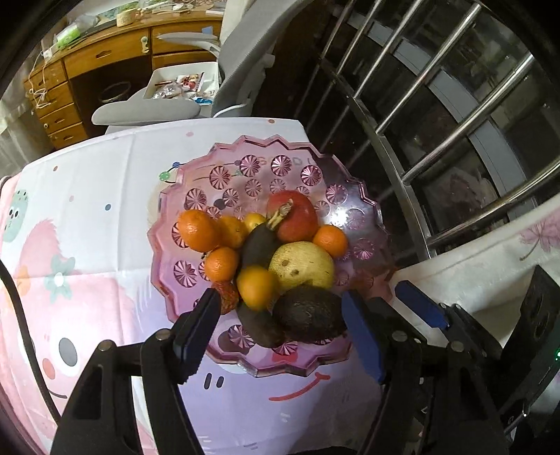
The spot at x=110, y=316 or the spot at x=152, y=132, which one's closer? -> The spot at x=110, y=316.
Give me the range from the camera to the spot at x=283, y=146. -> About 26.5 centimetres.
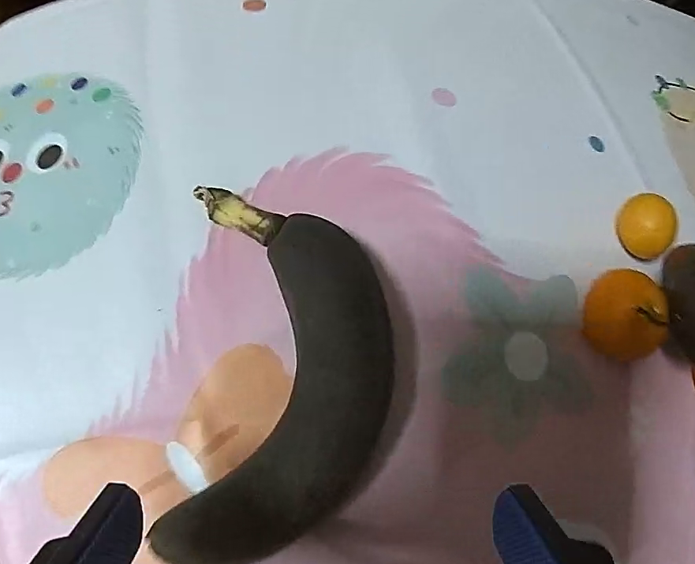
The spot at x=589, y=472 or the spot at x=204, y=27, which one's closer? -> The spot at x=589, y=472.
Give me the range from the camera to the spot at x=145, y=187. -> About 18.9 centimetres.
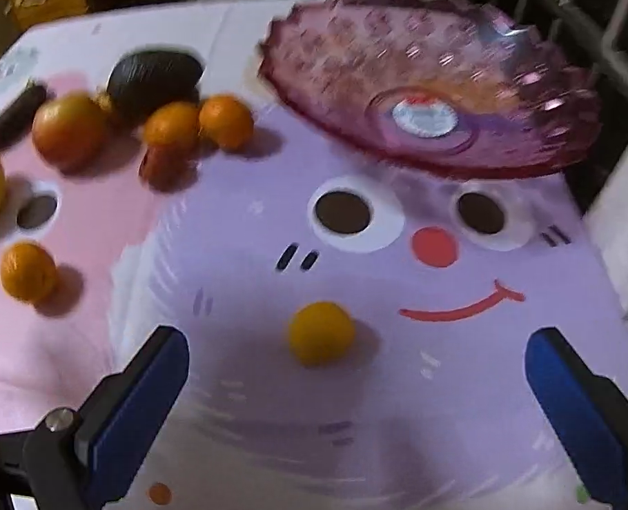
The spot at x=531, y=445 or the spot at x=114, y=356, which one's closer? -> The spot at x=531, y=445.
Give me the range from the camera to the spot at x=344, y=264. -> About 26.7 centimetres.
